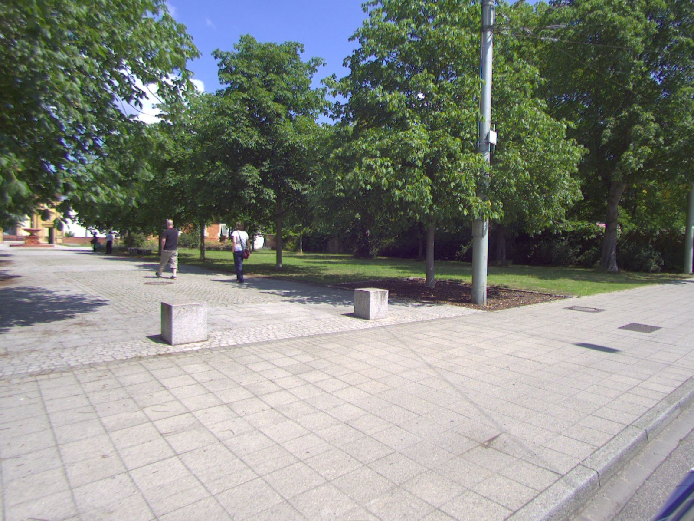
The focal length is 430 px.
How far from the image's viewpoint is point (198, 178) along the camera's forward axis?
18263mm

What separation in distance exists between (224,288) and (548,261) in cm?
2221

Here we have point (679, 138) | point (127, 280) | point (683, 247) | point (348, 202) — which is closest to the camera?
point (348, 202)

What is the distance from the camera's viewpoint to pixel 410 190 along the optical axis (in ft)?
28.4

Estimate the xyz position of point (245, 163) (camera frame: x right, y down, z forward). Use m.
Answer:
(-3.76, -3.47, 16.03)

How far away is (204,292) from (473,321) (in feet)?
21.1

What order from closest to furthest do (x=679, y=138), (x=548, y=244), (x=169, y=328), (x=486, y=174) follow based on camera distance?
(x=169, y=328)
(x=486, y=174)
(x=679, y=138)
(x=548, y=244)

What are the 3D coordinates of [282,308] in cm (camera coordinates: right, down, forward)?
(-127, 92, 858)

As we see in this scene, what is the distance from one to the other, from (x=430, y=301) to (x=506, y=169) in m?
3.60

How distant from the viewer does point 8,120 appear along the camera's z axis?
6.33 meters

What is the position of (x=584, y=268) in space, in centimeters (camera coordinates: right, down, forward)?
(1262, 39, 2247)

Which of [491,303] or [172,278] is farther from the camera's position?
[172,278]

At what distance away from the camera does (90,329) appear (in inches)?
251

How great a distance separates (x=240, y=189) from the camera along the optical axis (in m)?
15.4

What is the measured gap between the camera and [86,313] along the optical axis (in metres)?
7.67

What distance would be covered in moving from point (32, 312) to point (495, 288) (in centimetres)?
1171

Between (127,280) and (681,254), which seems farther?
(681,254)

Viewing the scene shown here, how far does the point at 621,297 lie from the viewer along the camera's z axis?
1158 cm

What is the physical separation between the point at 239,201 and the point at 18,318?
9470mm

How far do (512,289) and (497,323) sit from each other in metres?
6.13

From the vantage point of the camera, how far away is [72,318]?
7.14m

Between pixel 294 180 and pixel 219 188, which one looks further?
pixel 294 180

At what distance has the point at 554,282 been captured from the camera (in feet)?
46.4
